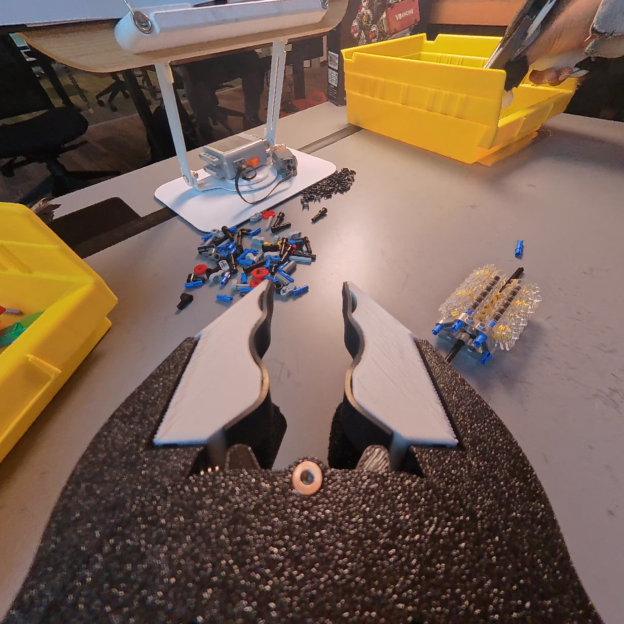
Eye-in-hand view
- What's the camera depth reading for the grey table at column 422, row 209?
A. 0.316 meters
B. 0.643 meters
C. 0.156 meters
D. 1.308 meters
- A
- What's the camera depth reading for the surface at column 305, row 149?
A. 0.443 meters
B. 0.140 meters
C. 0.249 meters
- A
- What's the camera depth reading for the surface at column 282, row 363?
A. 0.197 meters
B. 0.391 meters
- A
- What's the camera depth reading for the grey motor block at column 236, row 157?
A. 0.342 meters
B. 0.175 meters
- A
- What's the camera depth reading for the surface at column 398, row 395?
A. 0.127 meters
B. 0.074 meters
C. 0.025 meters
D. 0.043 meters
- B
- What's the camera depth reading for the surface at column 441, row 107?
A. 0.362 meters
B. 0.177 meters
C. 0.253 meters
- A
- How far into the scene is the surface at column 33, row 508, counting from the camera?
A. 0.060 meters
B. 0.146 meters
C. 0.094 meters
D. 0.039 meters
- B
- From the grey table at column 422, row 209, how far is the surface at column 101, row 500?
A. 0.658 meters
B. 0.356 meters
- B
